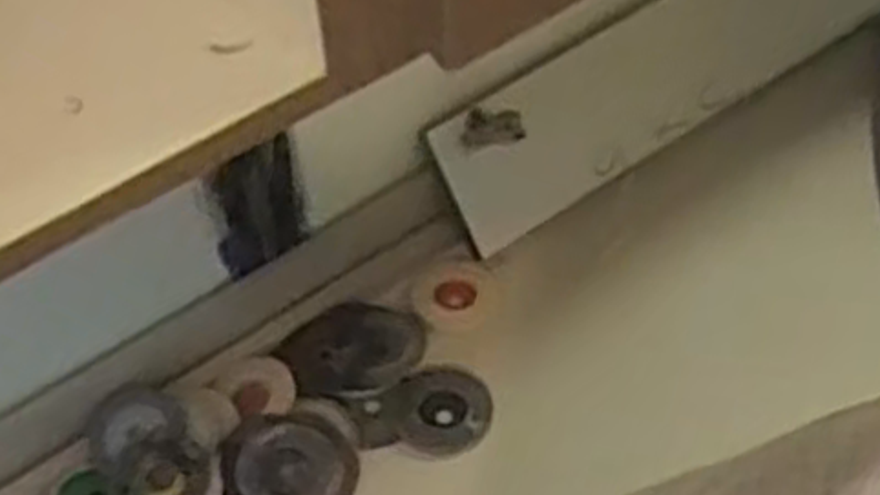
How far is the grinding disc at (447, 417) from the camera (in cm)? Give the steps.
Edges: (389, 409), (494, 409)
True span ~ 10.8 cm
Span in pixels = 494 - 389 = 105 px
Focal length ~ 1280 px
Distance = focal length * true span / span in pixels = 1280 * 10.8 / 105 = 131.7 cm
